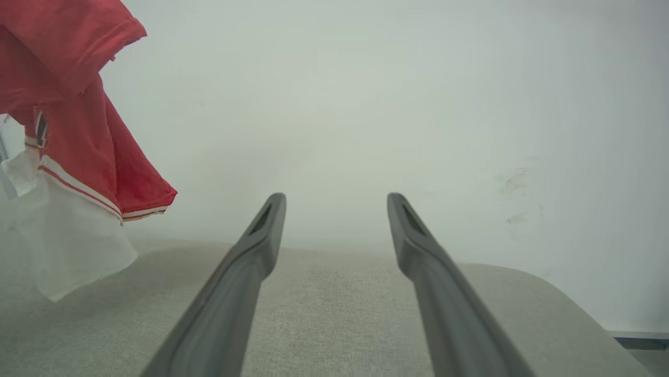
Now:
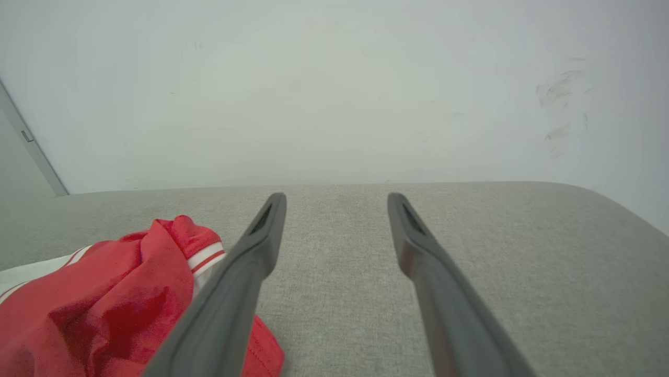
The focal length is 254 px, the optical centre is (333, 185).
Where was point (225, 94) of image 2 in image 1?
[214, 150]
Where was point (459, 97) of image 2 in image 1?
[430, 179]
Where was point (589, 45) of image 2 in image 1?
[542, 147]
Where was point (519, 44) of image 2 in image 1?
[482, 140]
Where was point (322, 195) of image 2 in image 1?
[295, 264]
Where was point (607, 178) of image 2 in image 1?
[562, 262]
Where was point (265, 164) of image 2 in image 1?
[243, 219]
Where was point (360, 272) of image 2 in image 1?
[323, 360]
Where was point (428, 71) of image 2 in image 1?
[404, 154]
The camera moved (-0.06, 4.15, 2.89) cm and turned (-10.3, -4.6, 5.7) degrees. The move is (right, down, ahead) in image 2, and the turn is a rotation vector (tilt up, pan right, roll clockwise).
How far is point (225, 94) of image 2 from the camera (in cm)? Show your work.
In image 1: (214, 150)
Lens distortion: small
With the camera's turn undone = (214, 150) rotated by (10.3, 4.6, -5.7) degrees = (229, 115)
Disparity in y = 115 - 94 = 21 px
Pixels from centre = 115 - 185 = -70 px
Depth = (focal length * move down - pixels from centre * move ahead) / disparity = (254 * 4.15 - (-70) * 2.89) / 21 = (1054.1 - (-202.3)) / 21 = 1256.4 / 21 = 59.8 cm
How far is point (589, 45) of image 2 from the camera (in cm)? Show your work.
In image 1: (542, 147)
Lens distortion: too large to triangulate
Depth: about 44.0 cm
